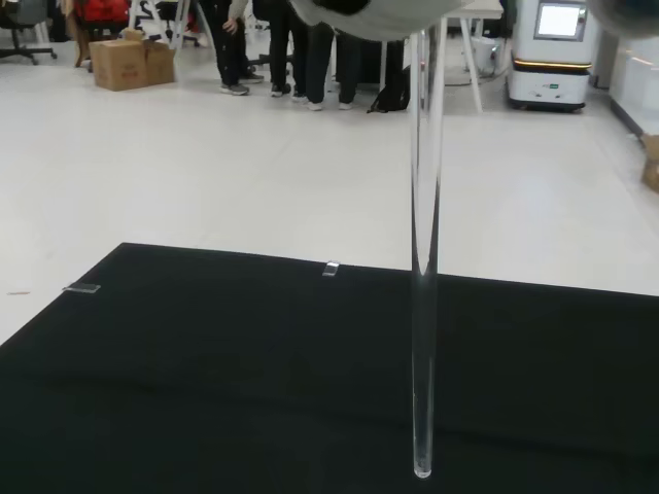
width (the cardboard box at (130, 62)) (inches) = 16.4
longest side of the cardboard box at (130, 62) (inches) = 23.4
